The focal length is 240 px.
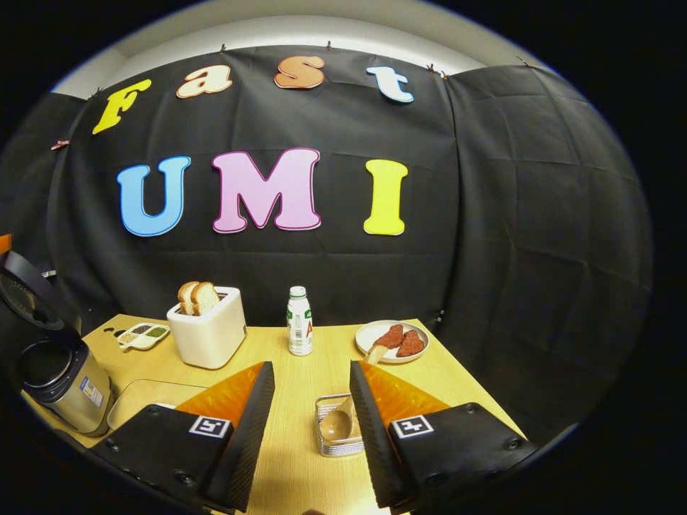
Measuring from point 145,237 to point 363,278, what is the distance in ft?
2.67

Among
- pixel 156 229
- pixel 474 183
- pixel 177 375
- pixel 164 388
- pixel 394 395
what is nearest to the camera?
pixel 394 395

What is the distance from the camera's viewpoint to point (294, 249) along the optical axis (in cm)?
74.8

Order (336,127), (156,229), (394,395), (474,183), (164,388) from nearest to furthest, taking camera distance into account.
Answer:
(394,395) < (164,388) < (156,229) < (336,127) < (474,183)

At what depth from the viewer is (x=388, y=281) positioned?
85.5 cm

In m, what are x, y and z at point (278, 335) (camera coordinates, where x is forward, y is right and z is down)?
(0.636, -0.192, 0.266)

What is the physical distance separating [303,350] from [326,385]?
134mm

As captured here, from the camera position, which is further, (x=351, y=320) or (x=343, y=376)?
(x=351, y=320)

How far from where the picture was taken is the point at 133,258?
0.57 metres

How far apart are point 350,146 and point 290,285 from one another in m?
0.60

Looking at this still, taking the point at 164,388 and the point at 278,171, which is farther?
the point at 278,171

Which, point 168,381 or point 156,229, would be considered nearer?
point 168,381

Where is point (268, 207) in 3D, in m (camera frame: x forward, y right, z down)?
(0.702, -0.238, -0.187)

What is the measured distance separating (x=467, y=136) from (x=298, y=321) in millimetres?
1085

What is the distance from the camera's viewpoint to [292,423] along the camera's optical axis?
30.2cm

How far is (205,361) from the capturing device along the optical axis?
40.7cm

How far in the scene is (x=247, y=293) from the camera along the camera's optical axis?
73.1 cm

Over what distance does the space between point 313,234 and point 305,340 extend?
390 mm

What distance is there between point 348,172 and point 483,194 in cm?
56.8

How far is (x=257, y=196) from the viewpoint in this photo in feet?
2.25

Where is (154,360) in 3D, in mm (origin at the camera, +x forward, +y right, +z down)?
(389, -478, 306)

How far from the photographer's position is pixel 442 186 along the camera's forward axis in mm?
854

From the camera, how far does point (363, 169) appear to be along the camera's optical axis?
0.76 metres
